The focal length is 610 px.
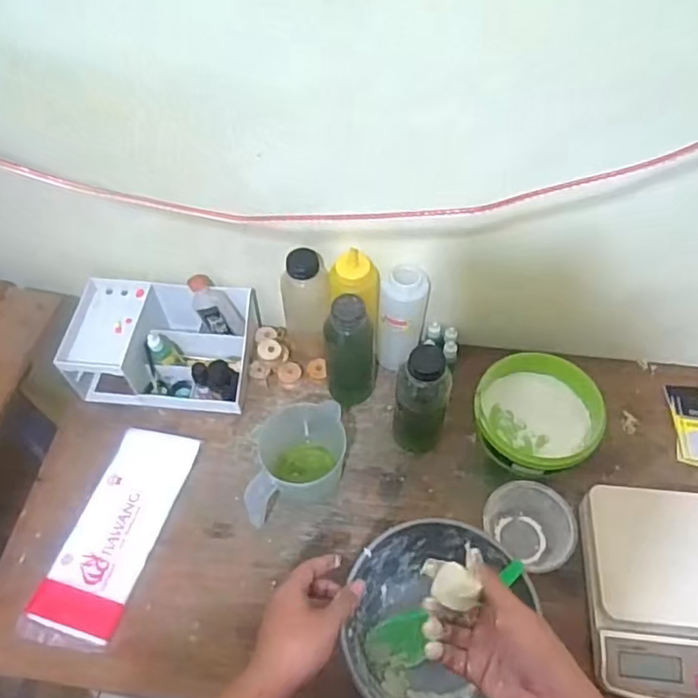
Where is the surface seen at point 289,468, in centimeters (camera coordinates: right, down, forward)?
(-7.6, 15.4, 79.0)

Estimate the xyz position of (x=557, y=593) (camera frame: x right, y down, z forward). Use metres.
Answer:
(0.241, 0.282, 0.707)

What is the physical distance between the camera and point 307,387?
861mm

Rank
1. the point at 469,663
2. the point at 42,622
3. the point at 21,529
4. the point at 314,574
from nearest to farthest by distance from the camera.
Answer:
the point at 469,663 → the point at 314,574 → the point at 42,622 → the point at 21,529

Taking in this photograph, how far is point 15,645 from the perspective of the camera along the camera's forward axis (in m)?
0.69

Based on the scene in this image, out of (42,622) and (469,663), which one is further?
(42,622)

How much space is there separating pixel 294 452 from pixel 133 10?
520 millimetres

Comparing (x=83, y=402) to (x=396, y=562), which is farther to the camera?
(x=83, y=402)

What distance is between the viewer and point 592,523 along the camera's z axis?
710mm

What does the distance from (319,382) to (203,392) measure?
162mm

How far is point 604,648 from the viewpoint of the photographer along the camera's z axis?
2.117ft

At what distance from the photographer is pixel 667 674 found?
634mm

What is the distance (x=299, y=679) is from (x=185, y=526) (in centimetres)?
29.0

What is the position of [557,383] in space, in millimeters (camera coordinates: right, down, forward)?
(273, 45, 802)

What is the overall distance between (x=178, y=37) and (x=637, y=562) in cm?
72.6

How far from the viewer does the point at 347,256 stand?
738 millimetres

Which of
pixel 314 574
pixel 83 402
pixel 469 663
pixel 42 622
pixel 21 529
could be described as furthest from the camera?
pixel 83 402

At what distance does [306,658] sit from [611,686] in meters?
0.34

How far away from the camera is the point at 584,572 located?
0.70m

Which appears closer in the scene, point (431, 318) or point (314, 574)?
point (314, 574)

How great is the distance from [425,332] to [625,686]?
18.42 inches

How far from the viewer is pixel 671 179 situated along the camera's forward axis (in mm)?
639

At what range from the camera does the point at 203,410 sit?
33.03 inches
